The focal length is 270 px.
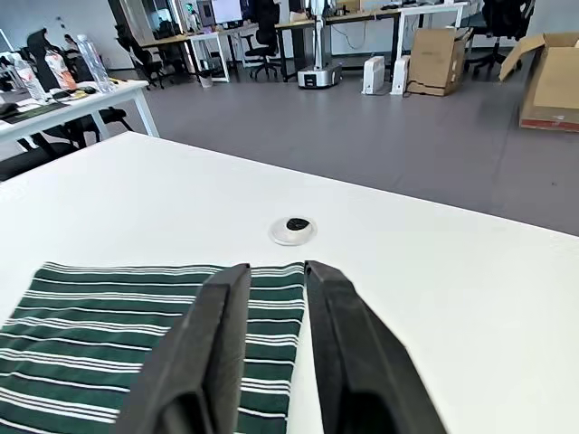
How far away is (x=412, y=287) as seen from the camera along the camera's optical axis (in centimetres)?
26.3

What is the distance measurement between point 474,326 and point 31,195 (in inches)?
28.76

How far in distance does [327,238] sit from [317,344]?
25.9 centimetres

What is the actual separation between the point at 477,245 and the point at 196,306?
0.31 meters

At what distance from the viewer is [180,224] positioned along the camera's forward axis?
394 mm

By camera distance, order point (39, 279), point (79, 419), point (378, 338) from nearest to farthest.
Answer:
point (378, 338) < point (79, 419) < point (39, 279)

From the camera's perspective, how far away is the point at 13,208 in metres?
0.50

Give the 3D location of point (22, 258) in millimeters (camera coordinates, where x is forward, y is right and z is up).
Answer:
(378, -368, -31)

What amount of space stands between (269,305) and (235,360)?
0.20 metres

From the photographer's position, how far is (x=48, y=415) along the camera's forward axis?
20.9 centimetres

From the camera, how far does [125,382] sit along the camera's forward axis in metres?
0.22

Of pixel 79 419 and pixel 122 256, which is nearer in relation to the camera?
pixel 79 419

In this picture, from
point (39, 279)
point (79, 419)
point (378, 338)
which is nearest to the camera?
point (378, 338)

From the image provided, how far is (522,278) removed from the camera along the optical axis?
254mm

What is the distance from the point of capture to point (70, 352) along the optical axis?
24.9cm

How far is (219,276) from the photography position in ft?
0.27

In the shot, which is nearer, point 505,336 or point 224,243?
point 505,336

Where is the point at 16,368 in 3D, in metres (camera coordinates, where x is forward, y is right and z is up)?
(0.242, -0.245, -0.120)

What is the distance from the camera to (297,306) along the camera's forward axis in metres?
0.26

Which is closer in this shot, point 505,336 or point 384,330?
point 384,330

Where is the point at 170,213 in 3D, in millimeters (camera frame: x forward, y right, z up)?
(417, -177, 33)

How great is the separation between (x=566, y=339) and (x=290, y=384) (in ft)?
0.71

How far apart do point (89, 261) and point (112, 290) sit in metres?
0.08
